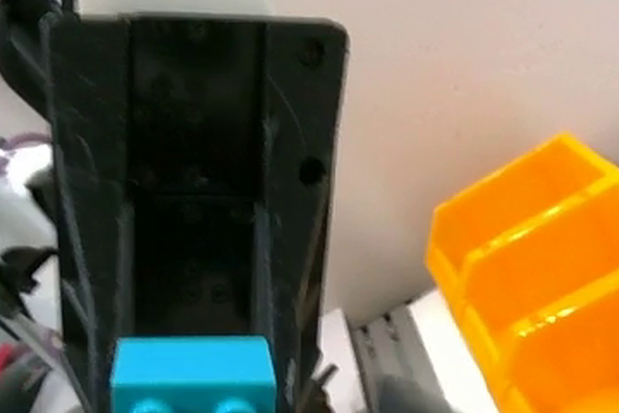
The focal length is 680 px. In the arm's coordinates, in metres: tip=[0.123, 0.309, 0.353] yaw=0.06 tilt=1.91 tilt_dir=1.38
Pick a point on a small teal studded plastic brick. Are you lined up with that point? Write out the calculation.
Small teal studded plastic brick: at (195, 400)
Going straight down, the gripper lands at: (199, 391)
Gap right in the image ≈ 0.006 m
Gap up in the image ≈ -0.018 m
Image right, in the arm's axes = (cos(yaw), sin(yaw)) = (cos(0.06), sin(0.06)) = (0.998, 0.060)
Image up, in the arm's axes = (-sin(yaw), cos(yaw)) = (-0.060, 0.998)
Move = gap right × image right + gap up × image up = 0.006 × (0.998, 0.060) + (-0.018) × (-0.060, 0.998) = (0.007, -0.018) m
New position = tip + move = (0.123, 0.309) + (0.007, -0.018) = (0.130, 0.291) m
Length of the move = √(0.007² + (-0.018)²) = 0.019 m
Lined up (within 0.02 m)? 0.019 < 0.02, so yes
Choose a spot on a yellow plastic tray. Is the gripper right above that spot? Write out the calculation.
Yellow plastic tray: at (607, 314)
Going straight down, the gripper lands at: (199, 391)
Gap right in the image ≈ 0.148 m
Gap up in the image ≈ 0.291 m
Image right, in the arm's axes = (cos(yaw), sin(yaw)) = (cos(0.06), sin(0.06)) = (0.998, 0.060)
Image up, in the arm's axes = (-sin(yaw), cos(yaw)) = (-0.060, 0.998)
Move = gap right × image right + gap up × image up = 0.148 × (0.998, 0.060) + 0.291 × (-0.060, 0.998) = (0.130, 0.299) m
New position = tip + move = (0.123, 0.309) + (0.130, 0.299) = (0.253, 0.608) m
Length of the move = √(0.130² + 0.299²) = 0.326 m
Lined up (within 0.02 m)? 0.326 ≥ 0.02, so no
